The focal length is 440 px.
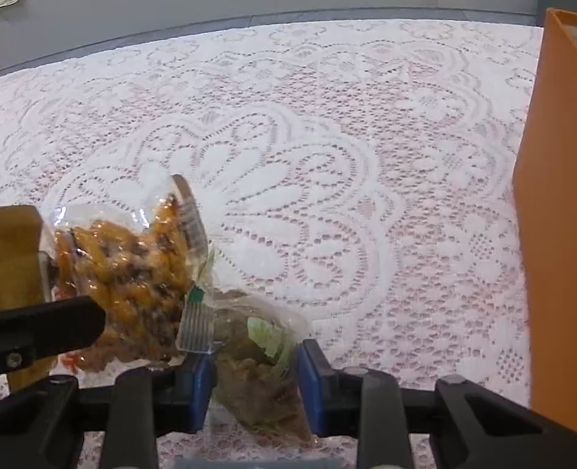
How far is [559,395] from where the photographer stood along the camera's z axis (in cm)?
14.3

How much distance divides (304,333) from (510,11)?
1.731 metres

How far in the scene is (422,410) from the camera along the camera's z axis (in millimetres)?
90

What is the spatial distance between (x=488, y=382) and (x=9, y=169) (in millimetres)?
403

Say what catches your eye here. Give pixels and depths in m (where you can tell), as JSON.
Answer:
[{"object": "pink-and-white lace cloth", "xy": [265, 128]}, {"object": "brown-green snack packet", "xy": [256, 367], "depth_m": 0.137}]

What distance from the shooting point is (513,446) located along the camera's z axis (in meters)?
0.062

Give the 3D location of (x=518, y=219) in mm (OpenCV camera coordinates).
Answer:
(135, -9, 238)

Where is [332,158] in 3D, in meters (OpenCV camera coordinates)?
(0.029, -0.051, 0.295)

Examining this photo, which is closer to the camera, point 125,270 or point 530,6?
point 125,270

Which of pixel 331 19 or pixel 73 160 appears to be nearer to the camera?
pixel 73 160

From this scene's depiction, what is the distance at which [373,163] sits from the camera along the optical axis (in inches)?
11.29

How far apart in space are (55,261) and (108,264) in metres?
0.023

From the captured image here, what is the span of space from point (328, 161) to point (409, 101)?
96 millimetres

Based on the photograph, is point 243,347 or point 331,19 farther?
point 331,19

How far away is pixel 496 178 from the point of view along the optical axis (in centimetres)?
26.5

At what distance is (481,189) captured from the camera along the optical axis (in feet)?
0.855

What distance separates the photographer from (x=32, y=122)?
0.401 meters

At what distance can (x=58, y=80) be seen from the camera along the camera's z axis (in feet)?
1.508
